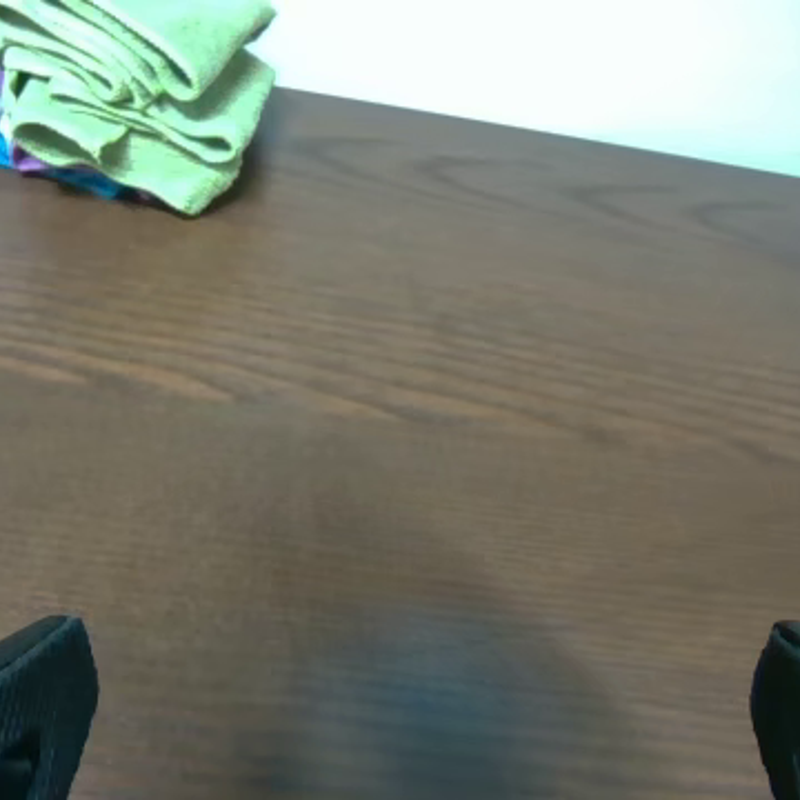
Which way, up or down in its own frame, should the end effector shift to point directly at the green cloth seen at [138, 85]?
Move up.

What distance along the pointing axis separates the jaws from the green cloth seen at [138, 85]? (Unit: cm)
Close to 32.5 centimetres.

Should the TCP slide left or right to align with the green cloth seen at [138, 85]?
Should be left.

